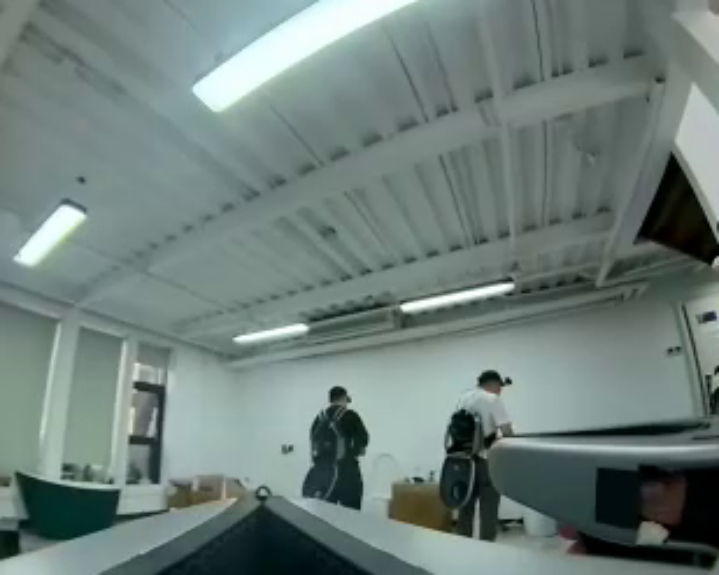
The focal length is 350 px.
Check which of the surface at [168, 240] and the surface at [357, 164] is farther from the camera.
surface at [168, 240]
Please compute the straight-line distance between the surface at [585, 389] and the surface at [305, 47]. In m, please. Roughly is fine.
4.7
Between the surface at [171, 494] and the surface at [168, 240], how far is it? In m, please. Roughly is fine.
3.7
Of the two, the surface at [585, 389] and the surface at [305, 47], which one is farther back?
surface at [585, 389]
In this picture, how far from the camera is the surface at [394, 112]? In m, please. Roughly is fine.
2.1
Distance of the surface at [171, 494] from the lens? In m, please. Roughly is fine.
3.9
